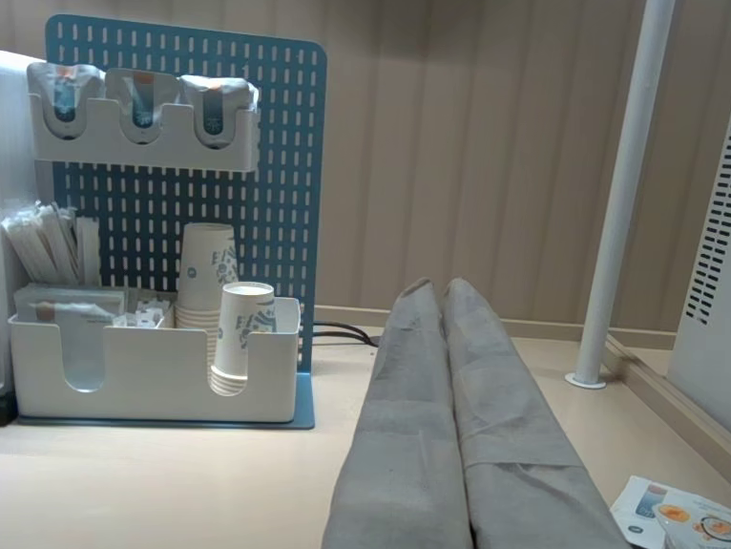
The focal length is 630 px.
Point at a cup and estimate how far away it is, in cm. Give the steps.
Location: (209, 247)
Endpoints: (205, 311), (211, 223)
Apparent span = √((211 − 205)² + (311 − 223)²) = 88 px
Real span ≈ 9.4 cm
Depth = focal length × real span ÷ apparent span = 630 × 9.4 ÷ 88 = 67.3 cm
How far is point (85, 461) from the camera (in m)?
0.563
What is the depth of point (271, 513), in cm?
51.6
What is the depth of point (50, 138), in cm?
58.8
